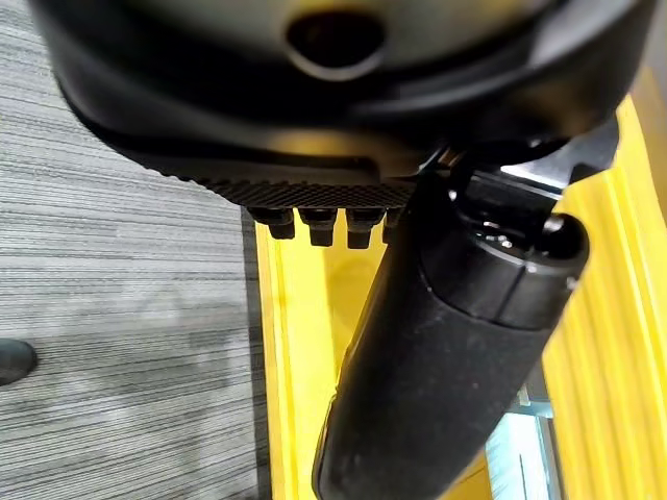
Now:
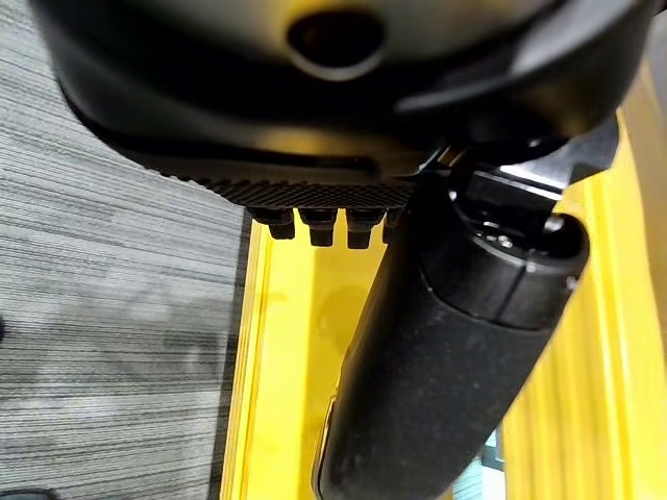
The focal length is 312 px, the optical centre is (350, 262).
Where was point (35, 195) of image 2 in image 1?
[37, 222]
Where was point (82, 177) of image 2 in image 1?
[79, 197]
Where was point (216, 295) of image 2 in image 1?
[230, 292]
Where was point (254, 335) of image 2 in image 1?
[277, 324]
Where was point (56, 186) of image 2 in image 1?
[56, 210]
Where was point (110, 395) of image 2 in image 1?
[149, 401]
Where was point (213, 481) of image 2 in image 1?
[259, 465]
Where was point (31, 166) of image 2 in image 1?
[27, 194]
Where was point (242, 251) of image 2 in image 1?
[247, 246]
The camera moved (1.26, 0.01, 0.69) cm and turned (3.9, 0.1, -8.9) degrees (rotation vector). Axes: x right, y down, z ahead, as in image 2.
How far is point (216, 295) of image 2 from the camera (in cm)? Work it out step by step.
Match in image 1: (230, 292)
Lens distortion: small
Without the rotation = (230, 292) rotated by (-3.9, -0.1, 8.9) degrees = (224, 294)
Parallax in x = 224 − 216 = 8 px, too small to triangulate
Depth by eye ≈ 58.3 cm
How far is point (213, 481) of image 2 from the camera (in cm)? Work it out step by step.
Match in image 1: (259, 465)
Lens distortion: small
Without the rotation = (259, 465) rotated by (-3.9, -0.1, 8.9) degrees = (221, 479)
Parallax in x = 221 − 213 = 8 px, too small to triangulate
Depth by eye ≈ 53.9 cm
